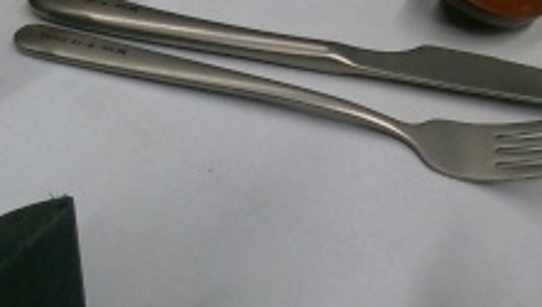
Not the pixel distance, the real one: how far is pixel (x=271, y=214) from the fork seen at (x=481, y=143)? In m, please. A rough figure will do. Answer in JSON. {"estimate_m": 0.07}
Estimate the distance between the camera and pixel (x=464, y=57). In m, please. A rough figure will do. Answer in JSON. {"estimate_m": 0.19}
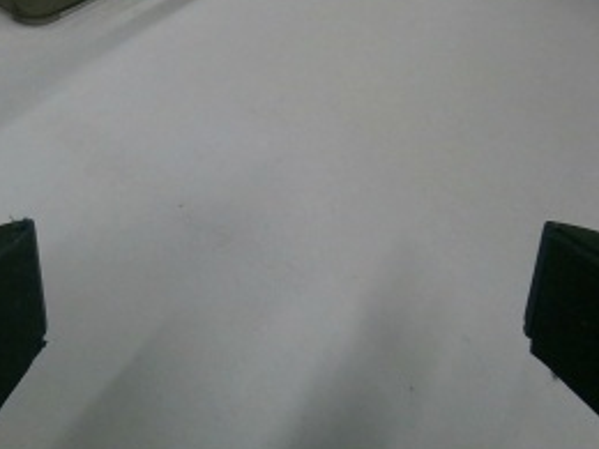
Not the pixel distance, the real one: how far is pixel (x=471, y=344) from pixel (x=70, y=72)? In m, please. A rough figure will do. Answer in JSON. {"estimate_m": 0.16}
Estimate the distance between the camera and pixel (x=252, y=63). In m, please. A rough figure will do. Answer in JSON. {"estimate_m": 0.20}
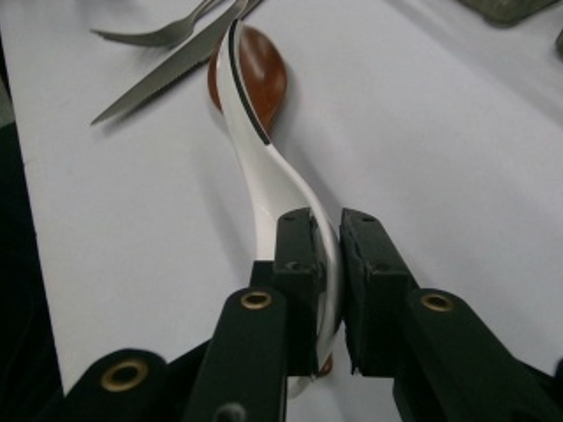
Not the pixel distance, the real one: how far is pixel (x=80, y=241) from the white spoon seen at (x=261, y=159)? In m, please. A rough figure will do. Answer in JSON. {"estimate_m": 0.11}
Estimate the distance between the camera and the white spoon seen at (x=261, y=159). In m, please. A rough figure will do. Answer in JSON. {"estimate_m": 0.12}
